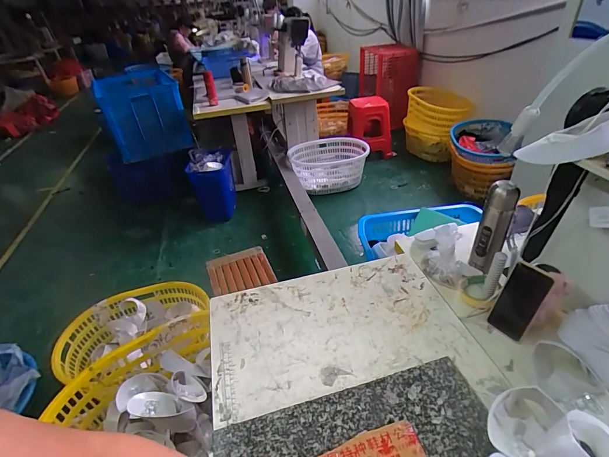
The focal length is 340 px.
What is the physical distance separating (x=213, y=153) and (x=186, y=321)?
61.67 inches

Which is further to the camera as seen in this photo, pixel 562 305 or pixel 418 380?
pixel 562 305

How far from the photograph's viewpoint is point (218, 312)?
2.613 ft

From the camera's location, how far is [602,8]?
1.458 m

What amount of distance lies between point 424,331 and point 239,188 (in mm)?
2241

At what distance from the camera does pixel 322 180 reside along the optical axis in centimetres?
263.5

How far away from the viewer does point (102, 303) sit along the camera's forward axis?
1.527 m

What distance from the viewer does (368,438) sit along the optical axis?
1.760ft

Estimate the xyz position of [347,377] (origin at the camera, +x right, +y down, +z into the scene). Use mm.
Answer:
(84, 287, 649)

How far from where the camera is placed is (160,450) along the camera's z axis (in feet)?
1.239

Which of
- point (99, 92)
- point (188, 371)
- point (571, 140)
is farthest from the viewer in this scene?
point (99, 92)

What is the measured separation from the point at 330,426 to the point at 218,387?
0.747 ft

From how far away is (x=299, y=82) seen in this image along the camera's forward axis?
242.8cm

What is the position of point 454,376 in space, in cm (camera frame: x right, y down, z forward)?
(27.4, 27.2, 61.7)

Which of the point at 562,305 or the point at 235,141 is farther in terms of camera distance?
the point at 235,141

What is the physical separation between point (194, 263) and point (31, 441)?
6.281ft

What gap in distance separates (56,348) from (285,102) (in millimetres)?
1905

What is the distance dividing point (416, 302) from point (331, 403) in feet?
1.039

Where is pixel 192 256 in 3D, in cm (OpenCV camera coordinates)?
(-73.3, 18.6, 221.4)

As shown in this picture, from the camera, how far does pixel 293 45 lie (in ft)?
8.601

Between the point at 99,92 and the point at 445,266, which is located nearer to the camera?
the point at 445,266

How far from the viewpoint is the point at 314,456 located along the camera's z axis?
0.532m

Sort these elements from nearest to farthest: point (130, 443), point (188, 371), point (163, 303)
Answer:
point (130, 443), point (188, 371), point (163, 303)
